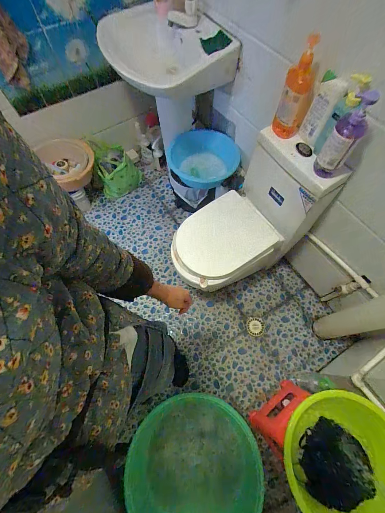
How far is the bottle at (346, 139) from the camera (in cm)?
71.5
